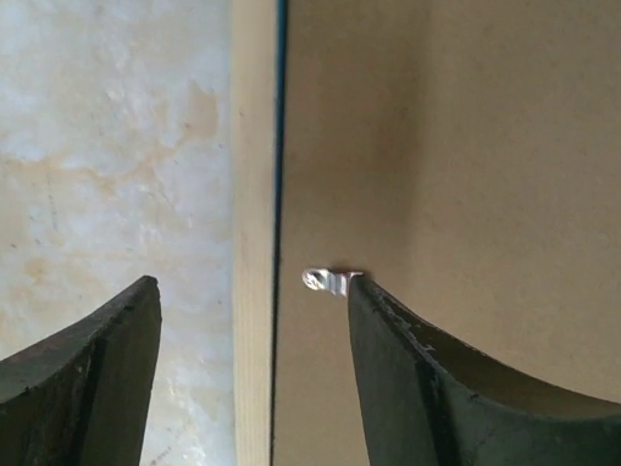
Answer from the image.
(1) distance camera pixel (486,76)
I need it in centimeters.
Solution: 16.0 centimeters
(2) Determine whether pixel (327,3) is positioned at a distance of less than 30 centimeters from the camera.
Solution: yes
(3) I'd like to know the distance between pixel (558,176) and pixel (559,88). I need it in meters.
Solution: 0.027 meters
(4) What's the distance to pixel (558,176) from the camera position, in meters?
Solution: 0.169 meters
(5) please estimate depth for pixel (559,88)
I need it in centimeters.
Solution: 15.8 centimeters
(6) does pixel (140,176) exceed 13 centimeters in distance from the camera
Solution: yes
